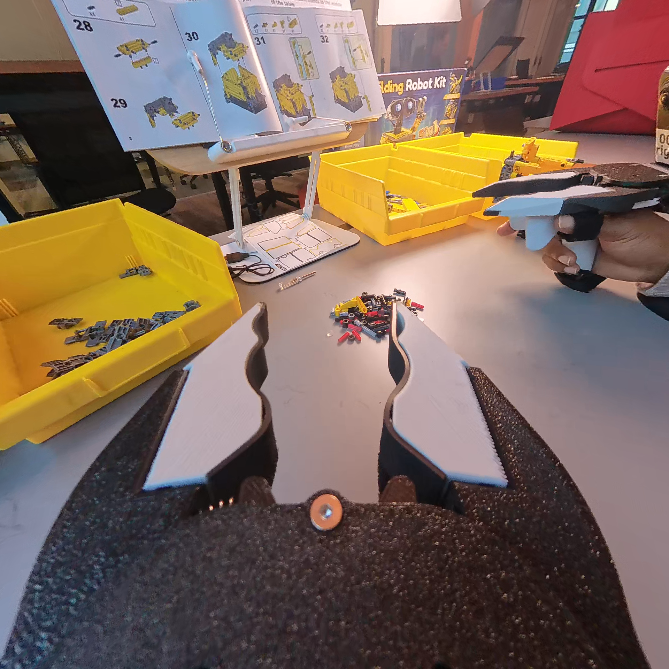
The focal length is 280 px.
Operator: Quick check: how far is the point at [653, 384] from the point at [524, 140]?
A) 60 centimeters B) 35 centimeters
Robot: A)
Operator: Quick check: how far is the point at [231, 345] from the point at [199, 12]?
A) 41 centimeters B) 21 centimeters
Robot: A)
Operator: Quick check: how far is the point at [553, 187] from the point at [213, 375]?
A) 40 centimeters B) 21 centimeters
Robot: A)
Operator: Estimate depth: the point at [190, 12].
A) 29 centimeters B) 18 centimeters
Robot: A)
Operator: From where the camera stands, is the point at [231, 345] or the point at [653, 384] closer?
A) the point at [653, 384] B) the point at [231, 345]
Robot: B)
